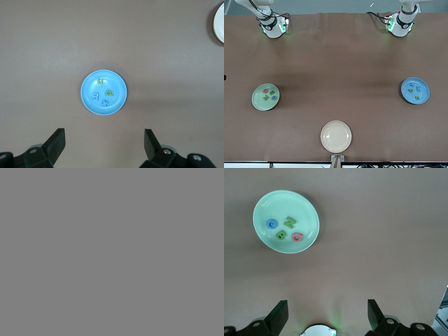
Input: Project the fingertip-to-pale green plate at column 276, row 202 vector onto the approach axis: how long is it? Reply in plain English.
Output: The forward distance from the fingertips along the tool axis to the pale green plate at column 276, row 202 is 26.8 cm.
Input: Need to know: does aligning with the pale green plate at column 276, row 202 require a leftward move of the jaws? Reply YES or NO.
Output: YES
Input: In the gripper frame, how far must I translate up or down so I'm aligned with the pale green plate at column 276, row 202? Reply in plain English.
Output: In the eye-in-hand camera, the up/down gap between the gripper's aim and the pale green plate at column 276, row 202 is 18.1 cm up.
